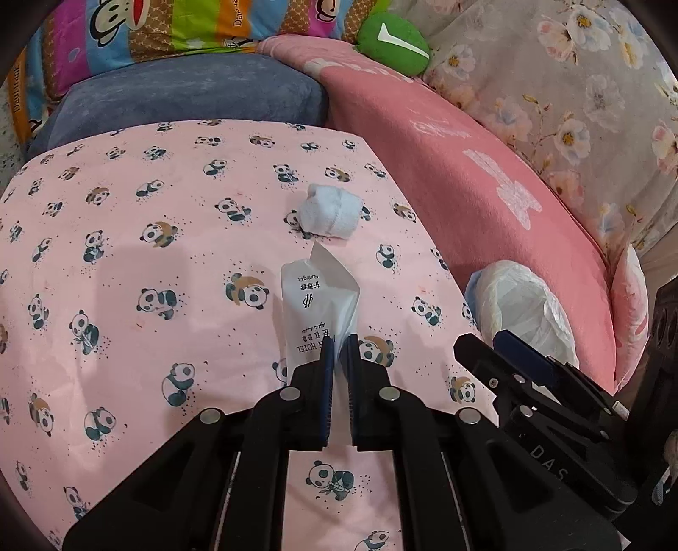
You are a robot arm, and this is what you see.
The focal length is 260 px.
The image puts the point at 329,277 at a depth of 138 millimeters.
Along the camera's viewing axis, the white hotel packet near 315,303 is 135 millimeters out.
Measured from the camera, the rolled white cloth ball near 331,211 is 221 millimeters away.
Ranking the point at 514,375 and the point at 237,375 by depth, the farther comes out as the point at 237,375.
The distance from the camera to the point at 237,310 is 188 millimeters.
The range from the camera to the pink panda sheet near 148,237 is 187 millimeters.
